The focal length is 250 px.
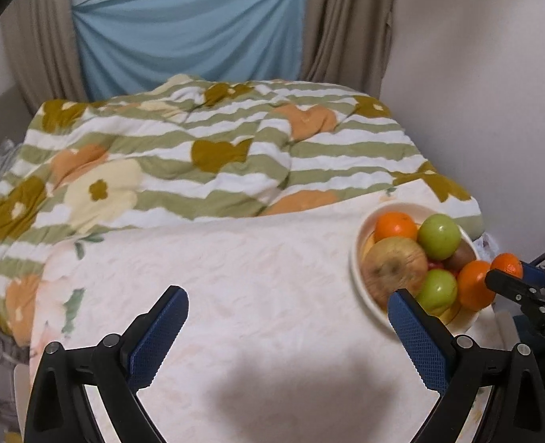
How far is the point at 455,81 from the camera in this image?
2.018ft

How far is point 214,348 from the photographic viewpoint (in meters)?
0.224

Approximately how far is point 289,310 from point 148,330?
197mm

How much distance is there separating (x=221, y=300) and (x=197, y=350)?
6.3 centimetres

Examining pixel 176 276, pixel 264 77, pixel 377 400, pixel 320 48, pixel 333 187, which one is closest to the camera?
pixel 377 400

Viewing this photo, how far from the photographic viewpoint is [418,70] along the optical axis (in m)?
0.800

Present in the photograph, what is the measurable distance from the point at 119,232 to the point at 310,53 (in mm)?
1269

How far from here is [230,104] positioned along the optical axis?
898 millimetres

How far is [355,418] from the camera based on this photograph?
175 millimetres

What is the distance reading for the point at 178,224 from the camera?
1.735 feet

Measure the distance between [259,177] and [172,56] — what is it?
43.56 inches

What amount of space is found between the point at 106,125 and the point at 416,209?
2.969 feet

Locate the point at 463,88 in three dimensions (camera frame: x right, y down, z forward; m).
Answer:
(0.686, -0.488, 0.589)

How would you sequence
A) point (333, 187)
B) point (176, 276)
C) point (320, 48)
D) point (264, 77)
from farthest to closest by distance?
point (264, 77) > point (320, 48) > point (333, 187) > point (176, 276)

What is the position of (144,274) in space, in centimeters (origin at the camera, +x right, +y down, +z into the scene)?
(-16.0, 6.6, 27.1)

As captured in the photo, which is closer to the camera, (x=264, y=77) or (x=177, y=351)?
(x=177, y=351)

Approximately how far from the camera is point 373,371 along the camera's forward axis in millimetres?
207

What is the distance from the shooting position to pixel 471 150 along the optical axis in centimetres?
64.0

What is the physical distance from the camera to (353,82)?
48.30 inches

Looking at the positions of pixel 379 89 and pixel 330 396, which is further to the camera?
pixel 379 89

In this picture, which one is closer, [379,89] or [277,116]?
[277,116]

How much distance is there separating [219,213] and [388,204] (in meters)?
0.332

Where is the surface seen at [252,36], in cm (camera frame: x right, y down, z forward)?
(-12.8, -102.0, 107.1)
